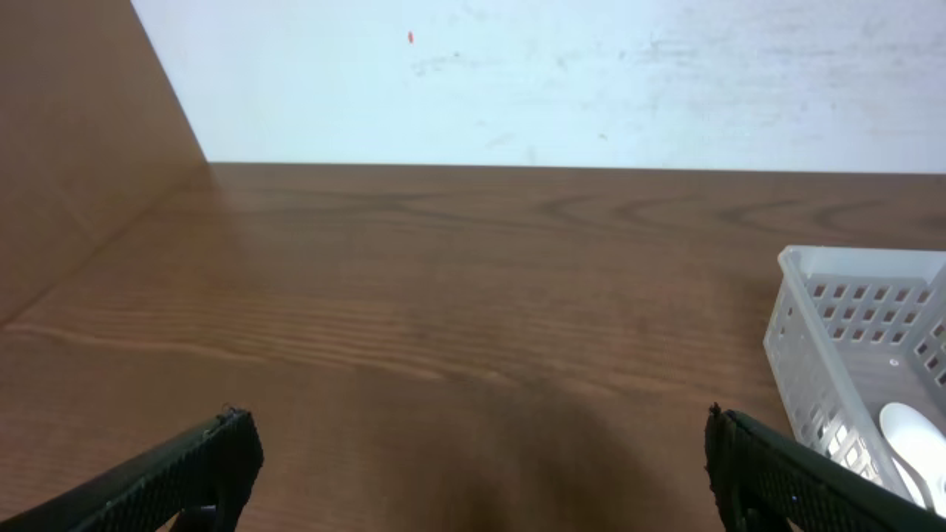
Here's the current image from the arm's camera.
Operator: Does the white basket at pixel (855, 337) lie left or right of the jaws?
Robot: Right
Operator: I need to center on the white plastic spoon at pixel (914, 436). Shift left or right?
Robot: Right
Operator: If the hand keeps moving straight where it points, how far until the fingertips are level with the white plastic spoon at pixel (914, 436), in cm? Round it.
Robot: 15 cm
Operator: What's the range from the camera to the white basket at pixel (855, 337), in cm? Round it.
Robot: 37 cm
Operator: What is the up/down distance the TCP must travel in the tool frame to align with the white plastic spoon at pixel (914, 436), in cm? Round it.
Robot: Down by 16 cm
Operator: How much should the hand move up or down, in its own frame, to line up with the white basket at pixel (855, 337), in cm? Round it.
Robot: Down by 14 cm
